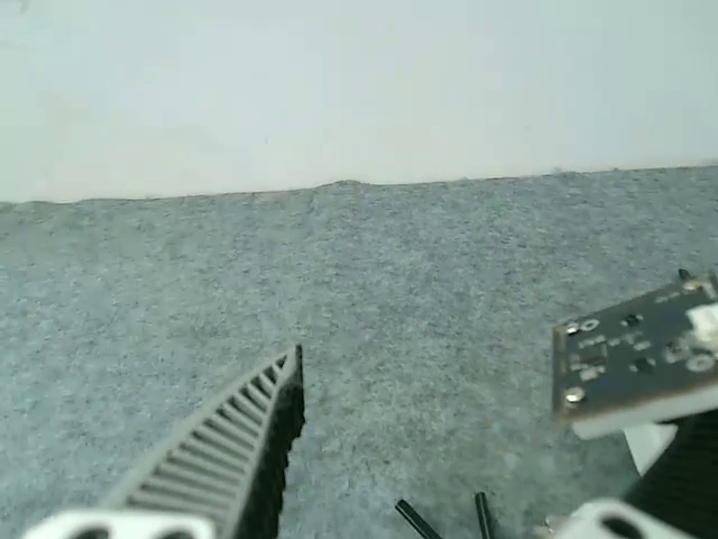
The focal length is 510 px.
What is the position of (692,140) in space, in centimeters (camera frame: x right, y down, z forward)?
(26.5, -10.2, 39.8)

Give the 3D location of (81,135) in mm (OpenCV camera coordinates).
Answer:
(-256, -126, 475)

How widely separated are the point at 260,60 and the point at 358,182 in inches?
5.13

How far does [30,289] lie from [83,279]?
3.8cm

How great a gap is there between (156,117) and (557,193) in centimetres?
35.4

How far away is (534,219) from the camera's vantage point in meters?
0.391

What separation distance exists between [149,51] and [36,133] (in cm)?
15.4

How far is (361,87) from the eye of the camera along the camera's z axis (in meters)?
0.413

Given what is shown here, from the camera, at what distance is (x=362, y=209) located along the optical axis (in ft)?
1.401

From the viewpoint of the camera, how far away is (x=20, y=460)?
25.6 cm

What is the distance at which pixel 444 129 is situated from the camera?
1.386 feet

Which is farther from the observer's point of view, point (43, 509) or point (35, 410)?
point (35, 410)

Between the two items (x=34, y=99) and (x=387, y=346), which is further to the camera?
(x=34, y=99)

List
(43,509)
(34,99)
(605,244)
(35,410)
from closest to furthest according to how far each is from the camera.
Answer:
(43,509), (35,410), (605,244), (34,99)

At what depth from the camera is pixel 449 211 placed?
1.350ft

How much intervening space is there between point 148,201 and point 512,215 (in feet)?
1.066

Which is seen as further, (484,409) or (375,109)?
(375,109)

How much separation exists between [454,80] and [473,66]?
1.7 cm

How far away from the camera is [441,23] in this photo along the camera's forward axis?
1.233 ft

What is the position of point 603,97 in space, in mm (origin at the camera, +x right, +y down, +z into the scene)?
(189, -133, 389)

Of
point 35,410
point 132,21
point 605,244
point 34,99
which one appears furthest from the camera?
point 34,99

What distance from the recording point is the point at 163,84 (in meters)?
0.435

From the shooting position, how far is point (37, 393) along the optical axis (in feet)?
0.960
